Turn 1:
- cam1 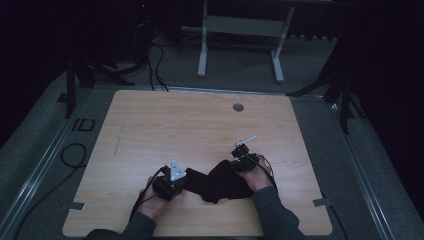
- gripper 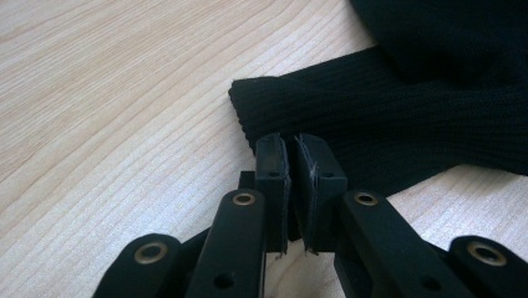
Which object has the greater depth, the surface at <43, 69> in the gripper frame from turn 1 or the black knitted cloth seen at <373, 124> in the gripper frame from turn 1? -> surface at <43, 69> in the gripper frame from turn 1
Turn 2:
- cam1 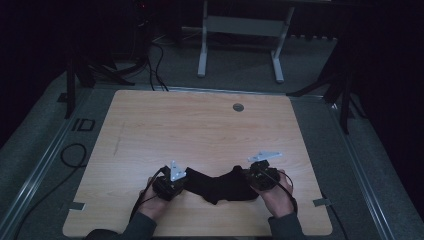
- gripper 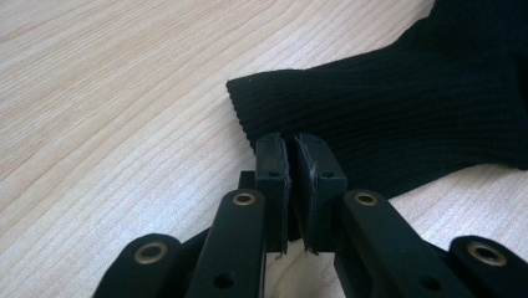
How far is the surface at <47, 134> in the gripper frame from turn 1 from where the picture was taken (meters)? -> 0.137
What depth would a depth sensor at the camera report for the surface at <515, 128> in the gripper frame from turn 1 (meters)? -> 0.115
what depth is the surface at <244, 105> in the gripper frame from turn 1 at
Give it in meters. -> 0.117
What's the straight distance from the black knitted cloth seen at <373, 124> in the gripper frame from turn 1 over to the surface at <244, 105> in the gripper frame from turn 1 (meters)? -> 0.056
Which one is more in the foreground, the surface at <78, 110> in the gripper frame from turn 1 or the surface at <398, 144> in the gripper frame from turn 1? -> surface at <398, 144> in the gripper frame from turn 1
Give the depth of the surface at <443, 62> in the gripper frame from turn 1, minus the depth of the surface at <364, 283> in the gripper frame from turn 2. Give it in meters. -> 0.064
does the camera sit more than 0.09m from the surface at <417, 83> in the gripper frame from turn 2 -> Yes.
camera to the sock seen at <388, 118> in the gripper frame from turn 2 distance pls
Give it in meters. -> 0.112
